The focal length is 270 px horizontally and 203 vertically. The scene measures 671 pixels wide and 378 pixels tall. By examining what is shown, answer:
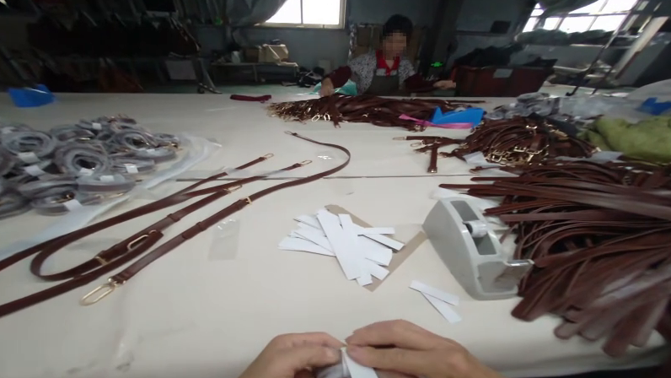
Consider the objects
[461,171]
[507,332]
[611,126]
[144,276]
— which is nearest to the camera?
[507,332]

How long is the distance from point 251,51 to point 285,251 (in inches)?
236.82

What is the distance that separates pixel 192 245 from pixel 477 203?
619mm

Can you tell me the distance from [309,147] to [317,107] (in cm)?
45.2

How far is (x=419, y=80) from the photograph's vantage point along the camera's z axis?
1.944 meters

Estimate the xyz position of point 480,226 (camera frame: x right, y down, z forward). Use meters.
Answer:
(0.237, 0.082, 0.446)

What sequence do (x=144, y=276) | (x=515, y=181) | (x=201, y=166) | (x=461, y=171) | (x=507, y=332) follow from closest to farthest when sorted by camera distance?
(x=507, y=332)
(x=144, y=276)
(x=515, y=181)
(x=201, y=166)
(x=461, y=171)

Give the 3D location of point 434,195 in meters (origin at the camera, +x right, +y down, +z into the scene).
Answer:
(0.246, 0.024, 0.682)

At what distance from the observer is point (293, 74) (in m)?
5.559

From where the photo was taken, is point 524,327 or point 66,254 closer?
point 524,327

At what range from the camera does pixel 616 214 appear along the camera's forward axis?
1.716 feet

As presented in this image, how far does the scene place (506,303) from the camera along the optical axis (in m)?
0.392

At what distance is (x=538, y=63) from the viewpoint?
3.846 m

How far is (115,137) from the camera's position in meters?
0.810

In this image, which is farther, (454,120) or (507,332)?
(454,120)

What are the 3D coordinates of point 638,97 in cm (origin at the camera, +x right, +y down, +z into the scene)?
(190.8, -75.3, 183.8)

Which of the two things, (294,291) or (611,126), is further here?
(611,126)

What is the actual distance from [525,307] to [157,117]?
1367 mm

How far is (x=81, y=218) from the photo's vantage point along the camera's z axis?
51.9cm

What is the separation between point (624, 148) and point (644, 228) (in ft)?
2.126

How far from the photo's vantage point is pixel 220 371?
0.288 metres

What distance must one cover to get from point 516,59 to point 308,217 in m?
4.656

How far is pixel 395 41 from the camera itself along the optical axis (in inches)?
65.31
